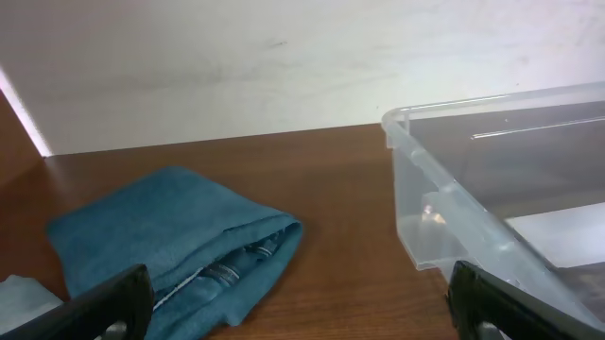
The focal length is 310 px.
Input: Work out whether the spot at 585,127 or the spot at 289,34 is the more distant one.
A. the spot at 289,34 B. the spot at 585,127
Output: A
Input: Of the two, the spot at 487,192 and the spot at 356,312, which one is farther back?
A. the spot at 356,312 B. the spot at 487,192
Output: B
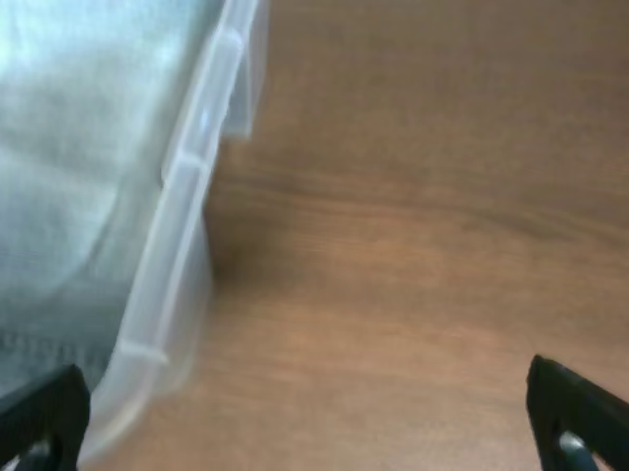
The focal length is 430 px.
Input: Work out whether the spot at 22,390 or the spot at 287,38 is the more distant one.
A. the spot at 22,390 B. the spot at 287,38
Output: B
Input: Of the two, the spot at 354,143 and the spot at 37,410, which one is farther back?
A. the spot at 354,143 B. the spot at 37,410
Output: A
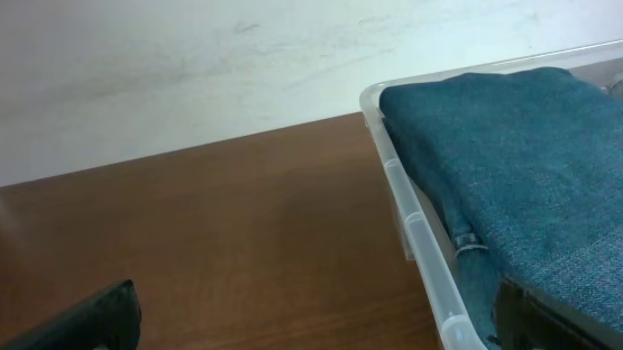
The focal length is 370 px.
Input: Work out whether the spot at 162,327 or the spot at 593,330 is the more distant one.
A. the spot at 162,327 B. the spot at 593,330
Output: A
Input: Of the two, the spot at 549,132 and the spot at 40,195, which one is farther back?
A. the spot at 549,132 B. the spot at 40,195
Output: B
